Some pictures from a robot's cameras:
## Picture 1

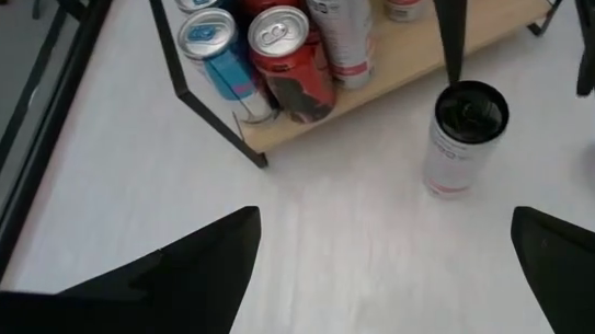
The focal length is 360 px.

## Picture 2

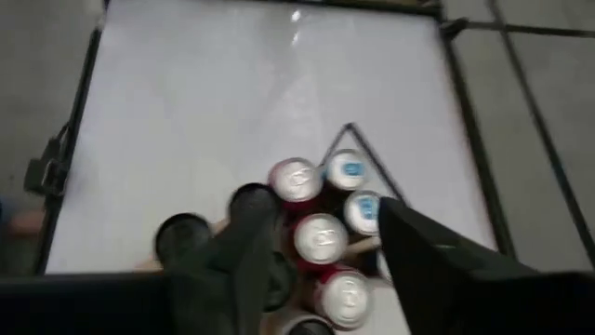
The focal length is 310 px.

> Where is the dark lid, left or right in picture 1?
right
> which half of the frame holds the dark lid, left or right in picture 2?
left
